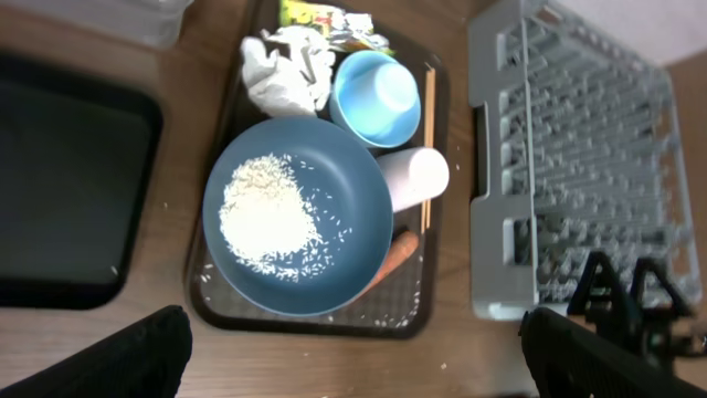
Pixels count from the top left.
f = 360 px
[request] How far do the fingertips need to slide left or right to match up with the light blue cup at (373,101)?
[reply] That's 1.9 cm to the right.
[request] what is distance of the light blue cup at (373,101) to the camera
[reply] Roughly 38.5 cm.
